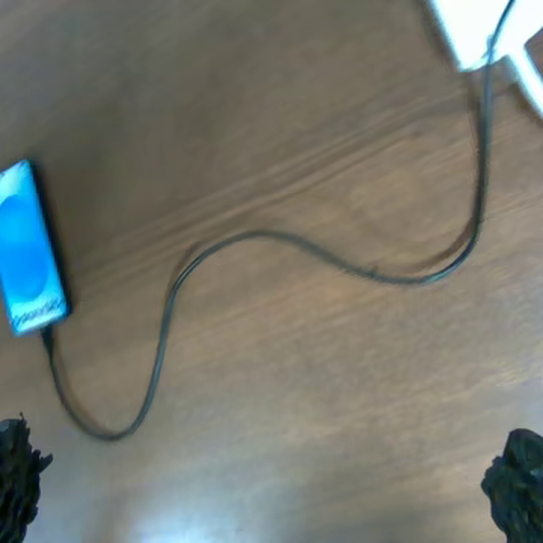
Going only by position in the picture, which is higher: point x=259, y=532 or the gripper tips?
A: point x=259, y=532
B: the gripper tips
B
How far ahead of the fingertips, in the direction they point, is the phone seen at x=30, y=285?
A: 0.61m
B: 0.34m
B
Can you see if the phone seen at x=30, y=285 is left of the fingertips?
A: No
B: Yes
B
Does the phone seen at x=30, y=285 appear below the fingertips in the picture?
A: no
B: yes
A
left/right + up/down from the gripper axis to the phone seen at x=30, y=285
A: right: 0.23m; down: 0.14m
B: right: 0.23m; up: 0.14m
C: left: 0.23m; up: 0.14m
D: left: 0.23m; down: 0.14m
D
